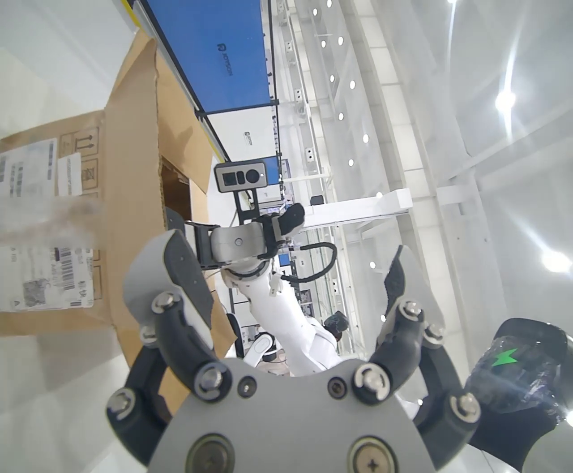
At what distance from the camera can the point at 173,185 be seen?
0.427 metres

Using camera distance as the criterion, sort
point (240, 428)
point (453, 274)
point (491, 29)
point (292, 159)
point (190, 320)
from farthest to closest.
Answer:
1. point (292, 159)
2. point (453, 274)
3. point (491, 29)
4. point (190, 320)
5. point (240, 428)

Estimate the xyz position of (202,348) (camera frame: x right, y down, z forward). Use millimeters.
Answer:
(-30, 38, 70)

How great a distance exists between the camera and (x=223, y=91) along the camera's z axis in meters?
2.567

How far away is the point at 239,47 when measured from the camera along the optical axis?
206.3 centimetres

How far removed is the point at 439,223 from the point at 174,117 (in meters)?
5.623

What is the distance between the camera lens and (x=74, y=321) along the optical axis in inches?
8.06

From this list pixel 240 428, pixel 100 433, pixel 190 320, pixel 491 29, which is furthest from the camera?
pixel 491 29

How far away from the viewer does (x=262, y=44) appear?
206.4 cm

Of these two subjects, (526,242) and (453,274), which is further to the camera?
(453,274)

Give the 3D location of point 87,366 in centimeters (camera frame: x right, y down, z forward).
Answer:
(-32.6, 20.6, 31.1)

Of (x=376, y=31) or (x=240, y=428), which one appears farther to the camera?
(x=376, y=31)

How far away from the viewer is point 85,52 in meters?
1.063

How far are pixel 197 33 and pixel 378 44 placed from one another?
5.207 m

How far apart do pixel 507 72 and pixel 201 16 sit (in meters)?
4.062

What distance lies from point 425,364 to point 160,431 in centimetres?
9.1

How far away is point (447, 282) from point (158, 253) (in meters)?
5.855

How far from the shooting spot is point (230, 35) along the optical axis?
1.937 meters

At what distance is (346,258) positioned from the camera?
7.269 metres

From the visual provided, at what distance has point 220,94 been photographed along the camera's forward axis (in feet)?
8.567

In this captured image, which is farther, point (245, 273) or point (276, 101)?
point (276, 101)

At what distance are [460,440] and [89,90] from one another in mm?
1797

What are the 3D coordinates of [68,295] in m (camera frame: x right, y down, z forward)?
(-0.234, 0.062, 0.208)
